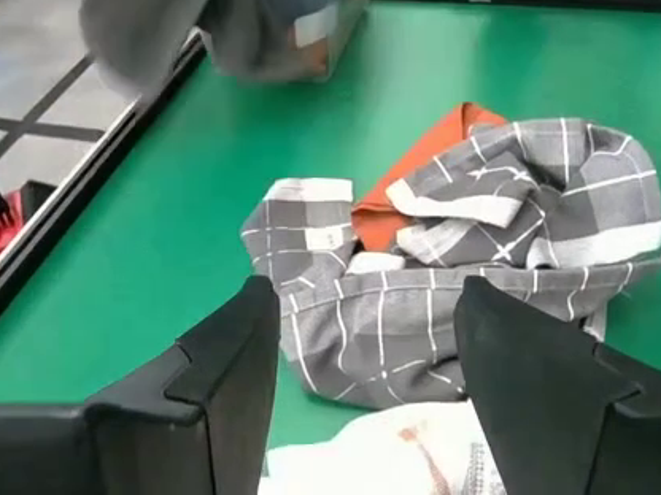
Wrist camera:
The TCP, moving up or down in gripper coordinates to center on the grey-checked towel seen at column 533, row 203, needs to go 0.050 meters down.
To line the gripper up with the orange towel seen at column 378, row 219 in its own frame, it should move 0.036 meters right and 0.084 meters down.
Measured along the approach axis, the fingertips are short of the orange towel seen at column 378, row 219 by 0.276 meters.
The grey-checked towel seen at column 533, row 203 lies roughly 0.253 meters from the fingertips.
